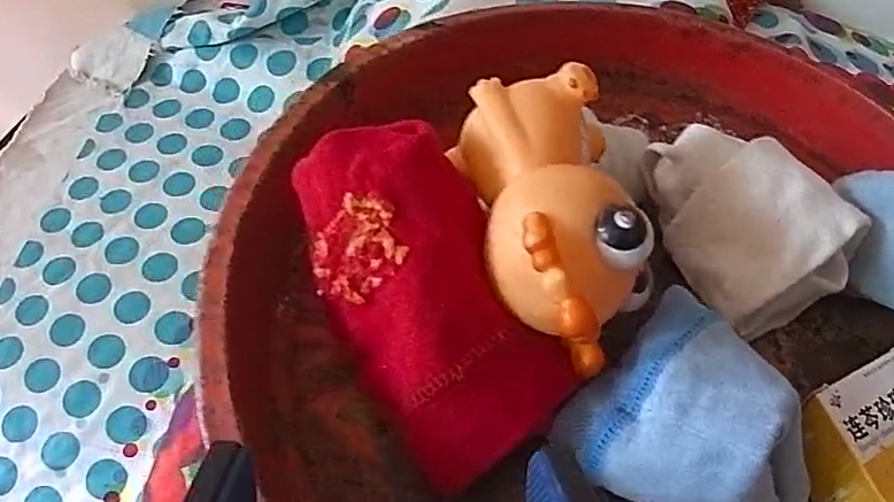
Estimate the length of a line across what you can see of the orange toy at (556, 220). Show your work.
Real size ≈ 4.0 cm
Edges: (484, 248), (626, 194)
Size in pixels = √((626 − 484)² + (248 − 194)²) = 152 px
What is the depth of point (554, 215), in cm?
17.1
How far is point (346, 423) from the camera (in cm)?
20.8
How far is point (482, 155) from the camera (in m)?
0.198
